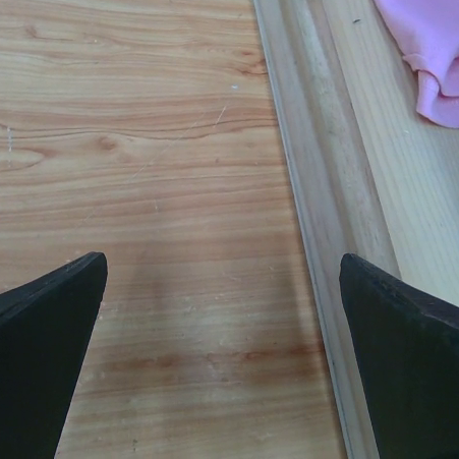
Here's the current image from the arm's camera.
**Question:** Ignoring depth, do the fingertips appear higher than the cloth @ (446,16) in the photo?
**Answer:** No.

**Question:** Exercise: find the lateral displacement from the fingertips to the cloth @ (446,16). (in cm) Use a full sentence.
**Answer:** Seen from the wrist camera, the cloth @ (446,16) is offset from the fingertips by 14.0 cm right.

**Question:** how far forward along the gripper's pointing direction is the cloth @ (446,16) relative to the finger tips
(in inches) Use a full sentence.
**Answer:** For the fingertips to be even with the cloth @ (446,16), the arm must advance 7.0 in.

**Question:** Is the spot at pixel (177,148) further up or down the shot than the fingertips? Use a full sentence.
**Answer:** The spot at pixel (177,148) is further up in the shot.

